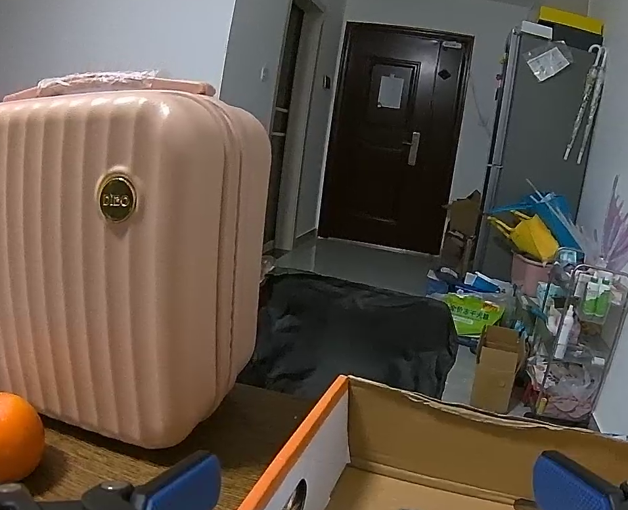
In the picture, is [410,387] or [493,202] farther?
[493,202]

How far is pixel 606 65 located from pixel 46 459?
289.4cm

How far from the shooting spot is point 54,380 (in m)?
0.301

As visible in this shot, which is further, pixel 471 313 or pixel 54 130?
pixel 471 313

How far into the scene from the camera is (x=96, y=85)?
0.334 m

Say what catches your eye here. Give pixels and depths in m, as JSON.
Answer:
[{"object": "open cardboard box", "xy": [513, 468], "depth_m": 0.280}, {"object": "pink ribbed case", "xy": [79, 264], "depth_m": 0.275}, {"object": "orange", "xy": [0, 438], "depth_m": 0.243}]

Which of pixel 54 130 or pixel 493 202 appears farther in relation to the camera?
pixel 493 202

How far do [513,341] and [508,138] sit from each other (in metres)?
1.233

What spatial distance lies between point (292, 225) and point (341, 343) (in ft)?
9.665

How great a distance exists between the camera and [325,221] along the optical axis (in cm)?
475.9

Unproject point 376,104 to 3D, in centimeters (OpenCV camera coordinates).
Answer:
(53.9, -141.5, 440.4)

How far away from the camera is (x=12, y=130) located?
26.8cm

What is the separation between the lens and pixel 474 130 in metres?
4.221

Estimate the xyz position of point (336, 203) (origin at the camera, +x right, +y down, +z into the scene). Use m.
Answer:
(0.210, -0.498, 4.694)

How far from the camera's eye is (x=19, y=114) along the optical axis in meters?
0.266

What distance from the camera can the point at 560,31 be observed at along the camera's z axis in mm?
2411

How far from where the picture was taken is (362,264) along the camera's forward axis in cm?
400.3

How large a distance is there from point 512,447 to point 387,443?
84 millimetres
